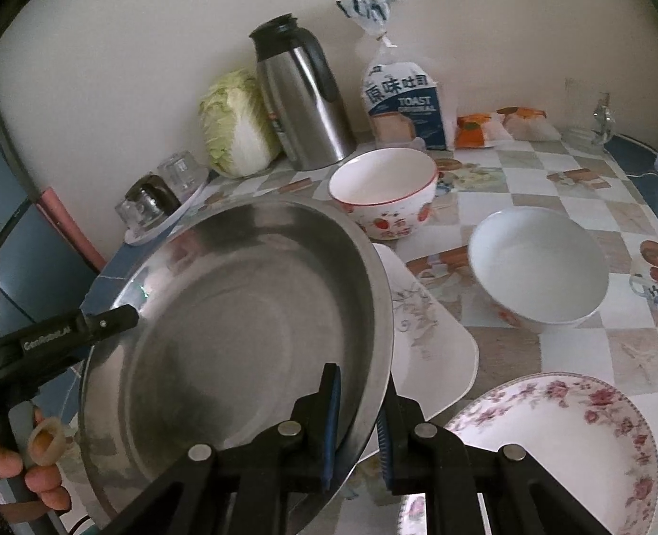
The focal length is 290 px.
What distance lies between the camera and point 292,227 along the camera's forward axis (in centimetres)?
18.9

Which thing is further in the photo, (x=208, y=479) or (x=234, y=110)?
(x=234, y=110)

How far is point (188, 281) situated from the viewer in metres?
0.216

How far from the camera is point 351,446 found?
0.086 metres

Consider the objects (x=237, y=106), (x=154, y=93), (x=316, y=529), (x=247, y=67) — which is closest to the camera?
(x=316, y=529)

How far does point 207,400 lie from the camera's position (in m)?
0.153

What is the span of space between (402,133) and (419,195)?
216 millimetres

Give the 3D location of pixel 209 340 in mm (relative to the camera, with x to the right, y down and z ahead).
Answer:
(-81, 47, 180)

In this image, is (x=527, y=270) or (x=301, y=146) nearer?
(x=527, y=270)

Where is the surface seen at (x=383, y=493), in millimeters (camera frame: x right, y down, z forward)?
(34, 149, 149)

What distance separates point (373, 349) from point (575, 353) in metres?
0.183

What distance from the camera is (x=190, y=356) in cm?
17.7

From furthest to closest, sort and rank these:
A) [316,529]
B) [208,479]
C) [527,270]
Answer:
[527,270]
[316,529]
[208,479]

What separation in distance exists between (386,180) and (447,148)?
159mm

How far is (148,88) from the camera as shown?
1.792 feet

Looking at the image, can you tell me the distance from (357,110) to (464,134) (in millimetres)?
222

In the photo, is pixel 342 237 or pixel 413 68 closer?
pixel 342 237

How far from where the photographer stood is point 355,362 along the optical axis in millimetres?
132

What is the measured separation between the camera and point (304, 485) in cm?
6.0

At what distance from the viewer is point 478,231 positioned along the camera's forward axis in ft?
0.665

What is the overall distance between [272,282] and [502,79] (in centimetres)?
51.1

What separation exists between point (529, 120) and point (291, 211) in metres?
0.433

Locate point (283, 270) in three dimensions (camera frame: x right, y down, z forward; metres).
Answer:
(-0.030, 0.001, 0.189)
